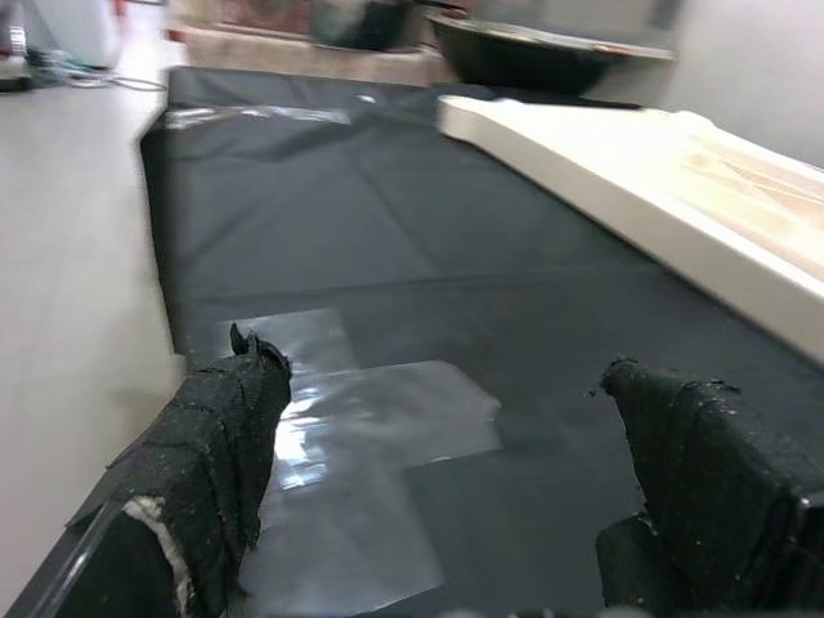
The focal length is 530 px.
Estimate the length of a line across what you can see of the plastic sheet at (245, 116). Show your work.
Actual size ≈ 19.0 cm
Edge pixels: (166, 119), (346, 113)
Apparent size = √((346 - 166)² + (119 - 113)²) = 180 px
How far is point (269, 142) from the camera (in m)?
0.474
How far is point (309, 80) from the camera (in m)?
0.715
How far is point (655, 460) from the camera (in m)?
0.086
